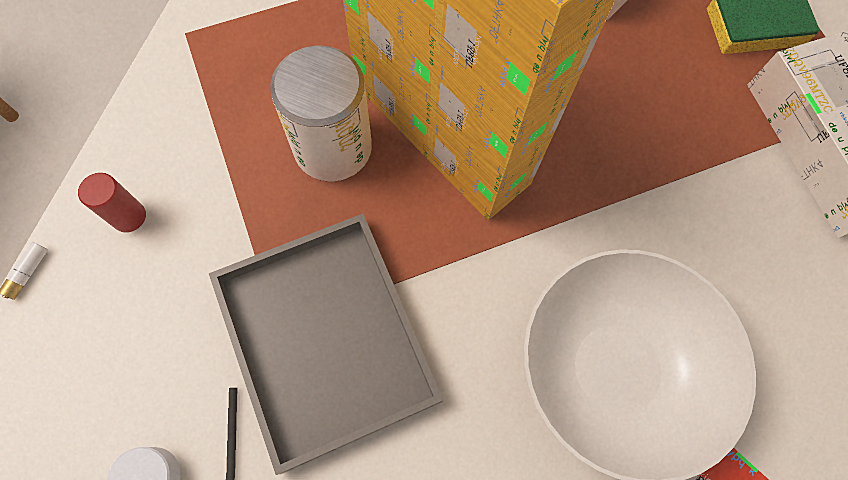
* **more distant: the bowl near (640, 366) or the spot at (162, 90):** The spot at (162, 90)
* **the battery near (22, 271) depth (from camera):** 52.9 centimeters
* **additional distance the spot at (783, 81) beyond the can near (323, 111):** 9.9 centimeters
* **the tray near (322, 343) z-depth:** 52.2 centimeters
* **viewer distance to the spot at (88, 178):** 50.6 centimeters
